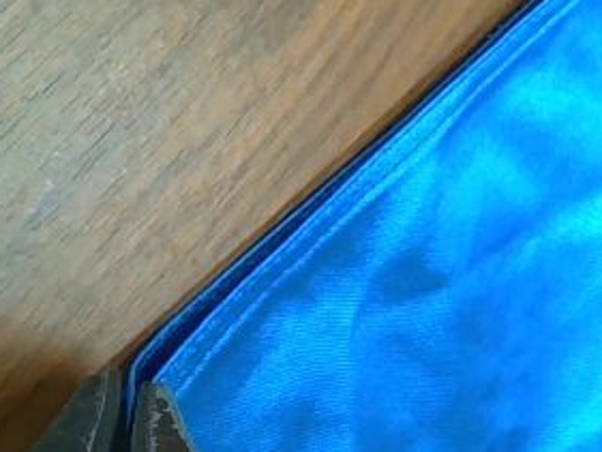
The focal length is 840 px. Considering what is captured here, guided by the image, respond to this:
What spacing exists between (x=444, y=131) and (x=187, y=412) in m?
0.090

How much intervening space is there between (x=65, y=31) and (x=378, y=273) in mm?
90

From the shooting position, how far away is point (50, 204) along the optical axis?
142mm

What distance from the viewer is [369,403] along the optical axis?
0.199 meters

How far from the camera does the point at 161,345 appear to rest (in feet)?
0.526

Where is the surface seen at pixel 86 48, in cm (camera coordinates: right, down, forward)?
(-3.7, -3.1, 14.3)

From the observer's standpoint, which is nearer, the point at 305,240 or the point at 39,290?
the point at 39,290

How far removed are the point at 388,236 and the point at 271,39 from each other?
0.053m

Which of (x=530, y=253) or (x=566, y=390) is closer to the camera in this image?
(x=530, y=253)

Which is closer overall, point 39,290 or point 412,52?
point 39,290

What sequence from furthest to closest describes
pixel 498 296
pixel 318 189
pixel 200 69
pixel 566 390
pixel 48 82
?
pixel 566 390 → pixel 498 296 → pixel 318 189 → pixel 200 69 → pixel 48 82

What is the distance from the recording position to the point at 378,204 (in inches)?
7.53

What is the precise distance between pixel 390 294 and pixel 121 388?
7.7 centimetres

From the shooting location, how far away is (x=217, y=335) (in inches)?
6.54

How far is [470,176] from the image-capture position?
0.688 ft

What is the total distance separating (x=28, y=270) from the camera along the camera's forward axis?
0.141 metres

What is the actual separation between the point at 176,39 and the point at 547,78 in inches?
4.28

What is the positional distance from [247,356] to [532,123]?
0.100m

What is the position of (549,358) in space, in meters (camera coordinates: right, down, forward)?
(0.068, 0.037, 0.243)

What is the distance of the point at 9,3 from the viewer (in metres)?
0.133

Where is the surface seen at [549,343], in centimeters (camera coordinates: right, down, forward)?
(6.8, 3.3, 24.2)

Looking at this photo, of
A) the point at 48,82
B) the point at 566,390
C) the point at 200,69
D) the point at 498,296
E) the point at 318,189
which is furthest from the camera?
the point at 566,390

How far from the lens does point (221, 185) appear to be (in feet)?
0.544
